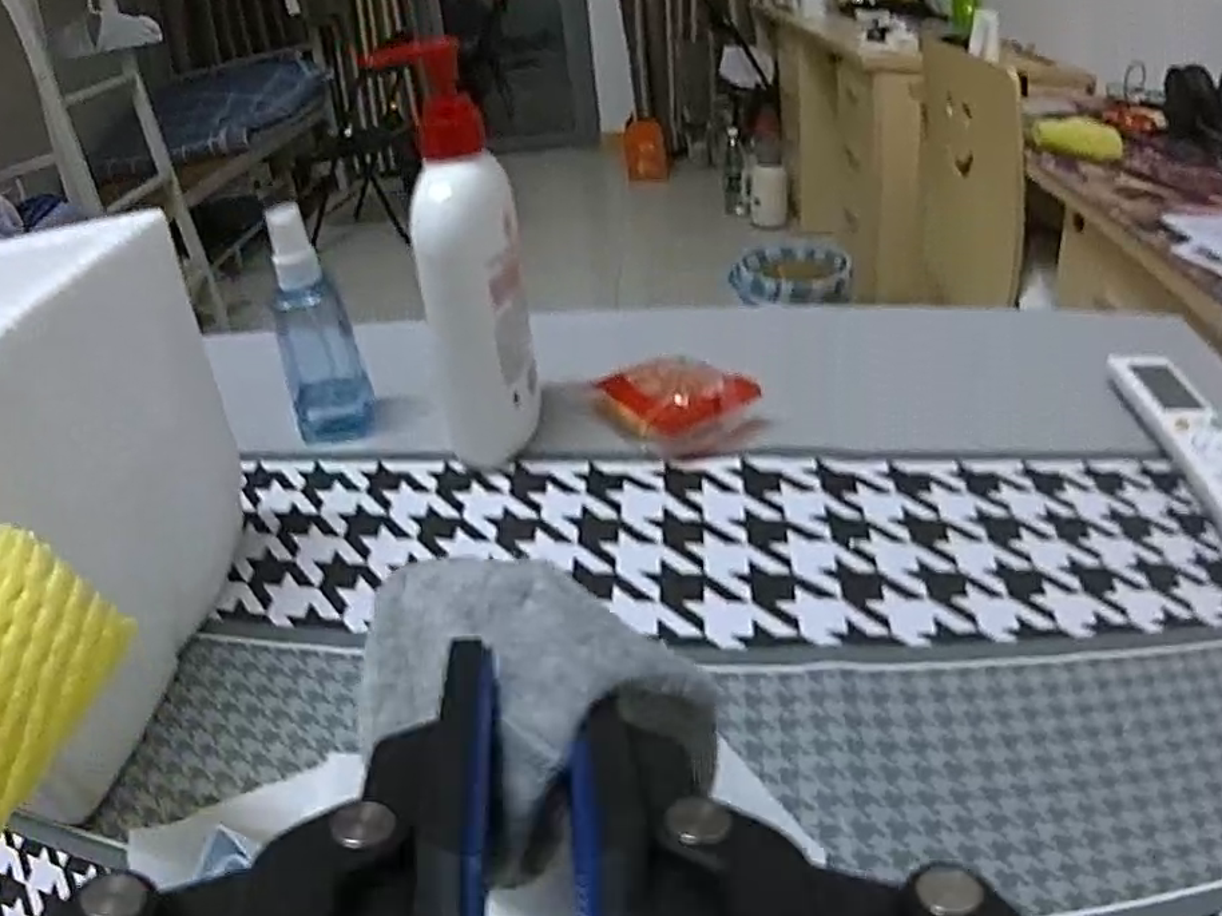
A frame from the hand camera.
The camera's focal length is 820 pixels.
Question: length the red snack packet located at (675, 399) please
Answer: 7.4 centimetres.

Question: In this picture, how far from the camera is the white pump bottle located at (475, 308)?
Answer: 35.3 centimetres.

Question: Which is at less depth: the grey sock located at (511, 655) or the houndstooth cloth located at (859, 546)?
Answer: The grey sock.

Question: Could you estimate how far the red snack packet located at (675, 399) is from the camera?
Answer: 38.7 centimetres.

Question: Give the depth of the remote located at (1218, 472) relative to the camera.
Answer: 28.9 centimetres.

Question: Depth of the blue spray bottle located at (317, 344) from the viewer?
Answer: 41.2 centimetres.

